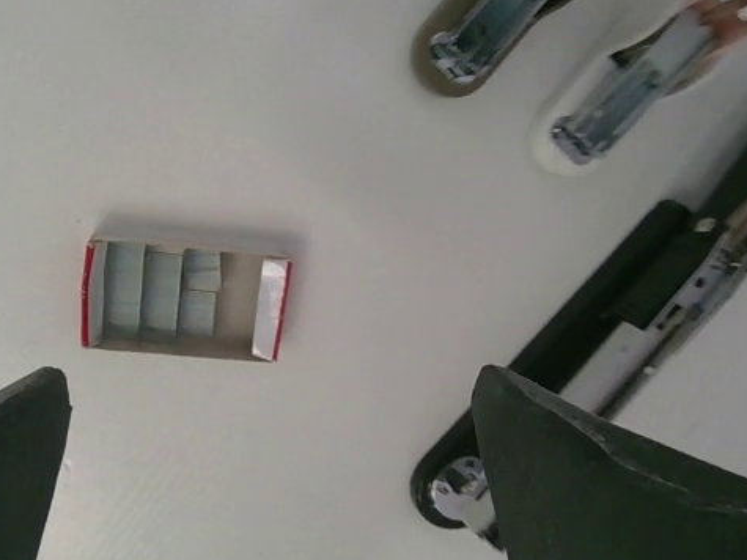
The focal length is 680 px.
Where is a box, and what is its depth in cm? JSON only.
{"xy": [176, 299], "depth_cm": 23.1}
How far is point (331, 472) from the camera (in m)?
0.265
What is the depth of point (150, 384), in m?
0.245
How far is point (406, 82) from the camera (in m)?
0.227
